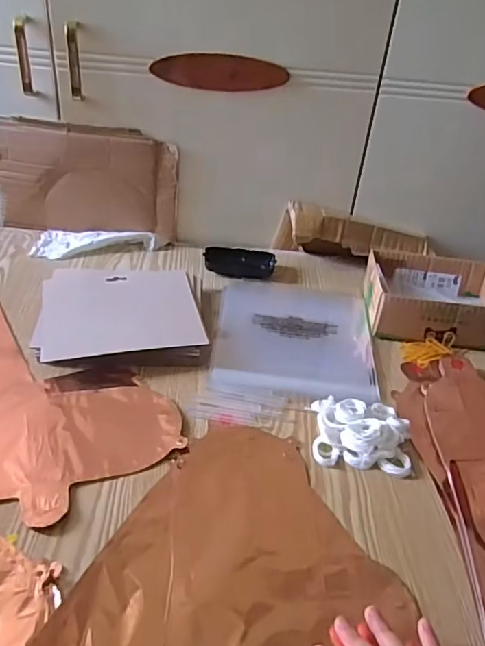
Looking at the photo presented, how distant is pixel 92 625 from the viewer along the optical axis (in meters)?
0.425

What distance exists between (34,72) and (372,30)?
481 millimetres

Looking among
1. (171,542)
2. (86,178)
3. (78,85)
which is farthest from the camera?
(86,178)

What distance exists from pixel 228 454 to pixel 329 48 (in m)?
0.573

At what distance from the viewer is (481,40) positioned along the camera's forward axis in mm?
743

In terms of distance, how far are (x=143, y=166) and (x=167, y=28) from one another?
20.0 cm

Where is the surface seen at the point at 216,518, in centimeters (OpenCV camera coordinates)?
(-2.4, 17.9, 50.5)

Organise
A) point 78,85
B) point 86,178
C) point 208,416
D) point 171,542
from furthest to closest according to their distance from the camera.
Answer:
1. point 86,178
2. point 78,85
3. point 208,416
4. point 171,542

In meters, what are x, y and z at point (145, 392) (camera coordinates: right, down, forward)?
(-0.111, 0.080, 0.622)

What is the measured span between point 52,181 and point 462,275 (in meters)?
0.654

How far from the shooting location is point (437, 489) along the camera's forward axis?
557 millimetres

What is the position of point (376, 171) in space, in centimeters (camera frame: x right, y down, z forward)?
(21.8, -24.7, 86.4)

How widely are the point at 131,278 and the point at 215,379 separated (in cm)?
21.4

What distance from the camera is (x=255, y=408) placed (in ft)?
2.031

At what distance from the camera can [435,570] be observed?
49.0 centimetres

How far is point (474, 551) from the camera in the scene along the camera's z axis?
50.4 cm

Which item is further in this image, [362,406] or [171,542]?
[362,406]

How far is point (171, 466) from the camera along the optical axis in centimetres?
54.6

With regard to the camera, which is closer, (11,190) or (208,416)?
(208,416)

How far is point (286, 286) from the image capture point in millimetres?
838

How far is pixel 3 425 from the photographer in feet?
1.876

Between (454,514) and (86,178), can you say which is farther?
(86,178)

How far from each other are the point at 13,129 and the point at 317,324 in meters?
0.537
